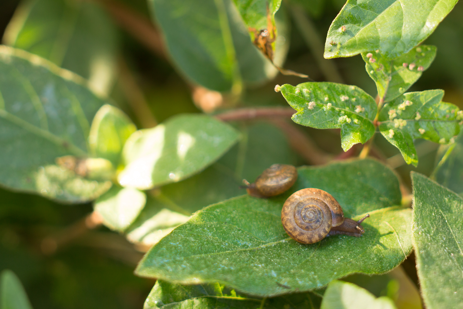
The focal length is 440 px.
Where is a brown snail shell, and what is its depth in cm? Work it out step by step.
Location: (316, 217)
Edges: (281, 210), (361, 225)
Size in pixels = sqrt((361 - 281)**2 + (225 - 210)**2) = 81 px
Actual size ~ 1.9 cm
Distance = focal length * actual size / size in pixels = 440 * 1.9 / 81 = 10.3 cm
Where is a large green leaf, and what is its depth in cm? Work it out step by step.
Location: (269, 248)
Edges: (135, 271), (409, 211)
Size in pixels = sqrt((409 - 135)**2 + (271 - 211)**2) = 280 px
Actual size ~ 6.5 cm
Distance = focal length * actual size / size in pixels = 440 * 6.5 / 280 = 10.2 cm
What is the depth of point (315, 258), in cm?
9.9
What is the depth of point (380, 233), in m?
0.105
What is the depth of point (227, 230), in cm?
10.2
